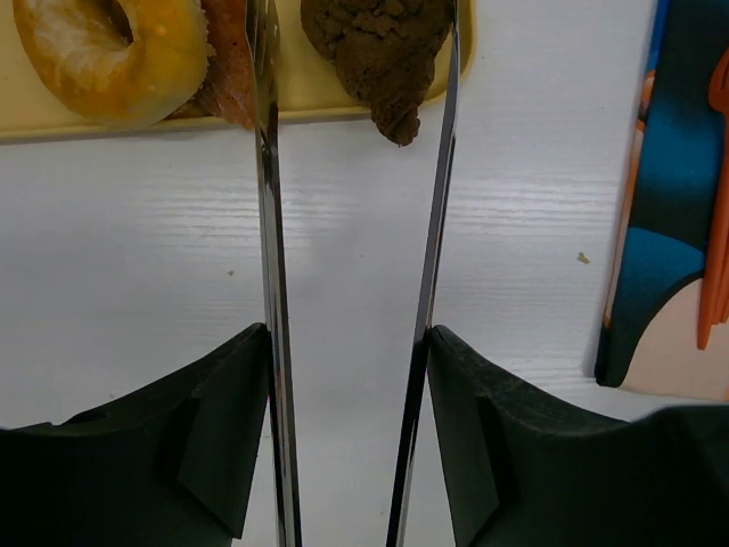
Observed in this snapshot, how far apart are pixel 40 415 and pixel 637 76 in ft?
1.247

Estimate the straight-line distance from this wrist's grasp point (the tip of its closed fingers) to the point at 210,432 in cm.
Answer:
6.7

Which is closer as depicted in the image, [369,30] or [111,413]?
[111,413]

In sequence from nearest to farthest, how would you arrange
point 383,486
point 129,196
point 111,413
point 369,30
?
point 111,413
point 369,30
point 129,196
point 383,486

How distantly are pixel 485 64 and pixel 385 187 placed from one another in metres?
0.084

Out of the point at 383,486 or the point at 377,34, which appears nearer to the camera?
the point at 377,34

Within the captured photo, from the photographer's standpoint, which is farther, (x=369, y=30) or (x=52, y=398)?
(x=52, y=398)

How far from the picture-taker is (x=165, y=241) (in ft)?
0.788

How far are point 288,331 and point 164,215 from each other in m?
0.091

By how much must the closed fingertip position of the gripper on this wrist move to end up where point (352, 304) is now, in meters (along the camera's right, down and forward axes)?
(-0.003, -0.002, 0.098)

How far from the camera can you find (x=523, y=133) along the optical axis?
241 mm

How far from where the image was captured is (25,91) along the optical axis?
0.225 m

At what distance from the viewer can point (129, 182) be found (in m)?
0.236

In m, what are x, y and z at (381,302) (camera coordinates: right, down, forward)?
(0.007, 0.013, 0.248)

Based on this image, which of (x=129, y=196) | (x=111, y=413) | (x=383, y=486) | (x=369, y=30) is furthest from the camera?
(x=383, y=486)

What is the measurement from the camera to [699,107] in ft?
0.784

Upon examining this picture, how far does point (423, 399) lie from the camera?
255 mm

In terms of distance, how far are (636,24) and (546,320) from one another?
0.547 ft

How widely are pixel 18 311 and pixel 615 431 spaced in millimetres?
293

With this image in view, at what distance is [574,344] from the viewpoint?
0.255m

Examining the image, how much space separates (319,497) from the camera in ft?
0.851

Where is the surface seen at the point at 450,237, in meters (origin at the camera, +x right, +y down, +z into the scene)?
(0.046, -0.023, 0.246)

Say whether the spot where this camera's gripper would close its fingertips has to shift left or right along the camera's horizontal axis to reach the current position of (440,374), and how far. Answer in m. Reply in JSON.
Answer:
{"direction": "right", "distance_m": 0.026}

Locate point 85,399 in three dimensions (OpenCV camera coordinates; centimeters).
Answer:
(-15.8, 6.7, 24.8)

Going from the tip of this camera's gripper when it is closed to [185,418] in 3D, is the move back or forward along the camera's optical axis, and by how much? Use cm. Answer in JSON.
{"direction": "back", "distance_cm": 7.1}

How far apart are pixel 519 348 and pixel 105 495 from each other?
9.10 inches

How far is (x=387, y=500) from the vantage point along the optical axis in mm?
261
